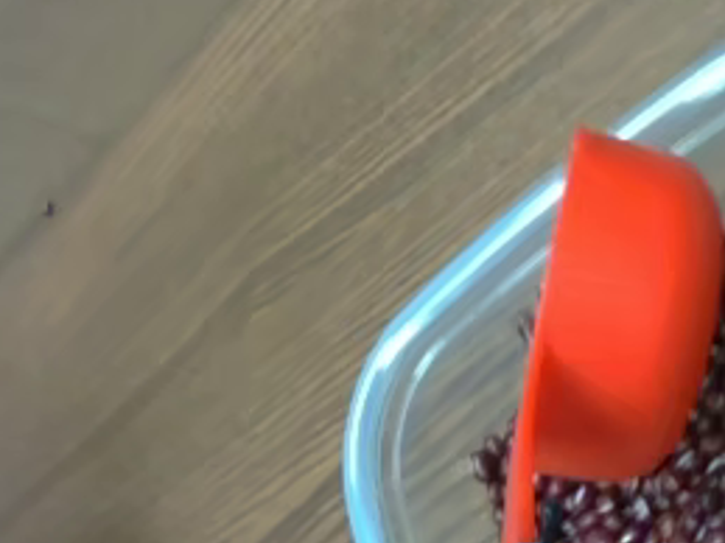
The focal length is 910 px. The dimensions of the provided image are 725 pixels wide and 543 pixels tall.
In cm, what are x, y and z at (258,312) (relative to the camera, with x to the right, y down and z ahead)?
(-4.0, 1.7, 39.3)

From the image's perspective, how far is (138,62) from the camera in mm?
500

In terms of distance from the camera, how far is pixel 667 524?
199 millimetres

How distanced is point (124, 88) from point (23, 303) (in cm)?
13.6

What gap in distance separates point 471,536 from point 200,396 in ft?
0.680

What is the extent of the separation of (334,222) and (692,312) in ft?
0.797

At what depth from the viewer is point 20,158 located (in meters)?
0.537

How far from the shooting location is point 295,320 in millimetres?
374

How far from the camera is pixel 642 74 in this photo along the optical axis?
283 mm

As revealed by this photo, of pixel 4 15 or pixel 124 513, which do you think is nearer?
pixel 124 513

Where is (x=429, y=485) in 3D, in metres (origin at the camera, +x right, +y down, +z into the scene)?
(0.017, 0.052, 0.221)

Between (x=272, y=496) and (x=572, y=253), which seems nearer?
(x=572, y=253)

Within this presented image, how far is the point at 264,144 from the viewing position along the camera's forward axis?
0.426m

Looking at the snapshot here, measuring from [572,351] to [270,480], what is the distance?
23.8 centimetres

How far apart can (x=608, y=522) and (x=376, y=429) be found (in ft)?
0.197

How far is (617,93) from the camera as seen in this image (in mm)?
288

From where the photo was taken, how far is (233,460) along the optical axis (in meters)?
0.376

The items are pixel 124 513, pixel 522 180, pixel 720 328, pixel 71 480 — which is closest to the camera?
pixel 720 328

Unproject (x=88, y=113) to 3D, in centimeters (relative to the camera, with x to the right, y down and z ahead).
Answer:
(-13.9, -8.2, 52.1)

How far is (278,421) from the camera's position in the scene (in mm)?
363

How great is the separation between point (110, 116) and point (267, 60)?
12.0 centimetres

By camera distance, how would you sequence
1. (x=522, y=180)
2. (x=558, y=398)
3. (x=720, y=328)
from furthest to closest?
(x=522, y=180) → (x=720, y=328) → (x=558, y=398)

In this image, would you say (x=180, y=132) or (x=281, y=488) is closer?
(x=281, y=488)
